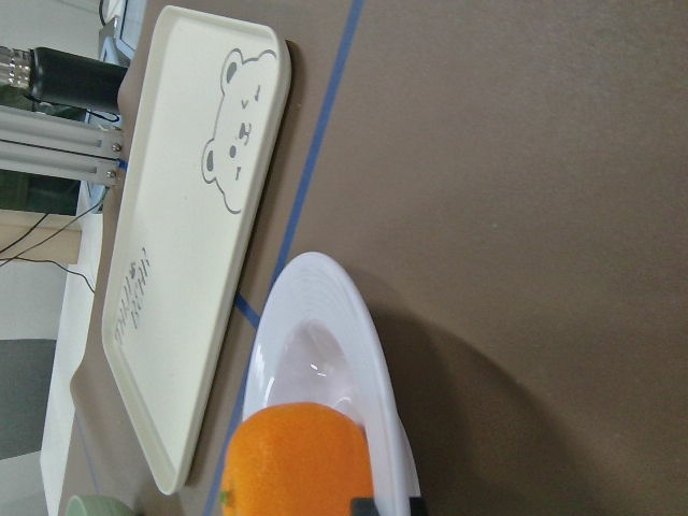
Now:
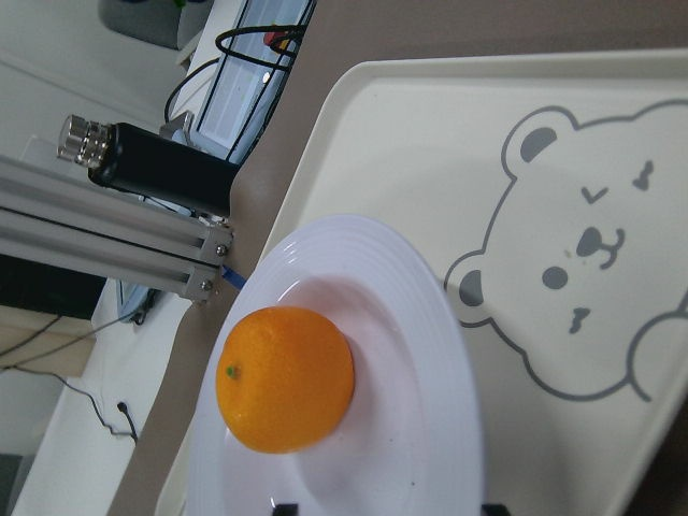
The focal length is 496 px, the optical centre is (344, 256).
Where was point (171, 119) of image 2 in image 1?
[106, 23]
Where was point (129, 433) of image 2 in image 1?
hidden
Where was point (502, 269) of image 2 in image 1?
hidden
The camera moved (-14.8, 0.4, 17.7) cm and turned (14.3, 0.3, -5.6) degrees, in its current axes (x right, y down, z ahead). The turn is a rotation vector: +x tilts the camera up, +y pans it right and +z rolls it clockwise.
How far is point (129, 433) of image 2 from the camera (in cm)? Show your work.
In image 1: hidden, so can't triangulate
Estimated depth ≈ 75.1 cm
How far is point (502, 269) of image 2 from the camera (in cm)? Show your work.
In image 1: hidden, so can't triangulate
Estimated depth ≈ 21.9 cm
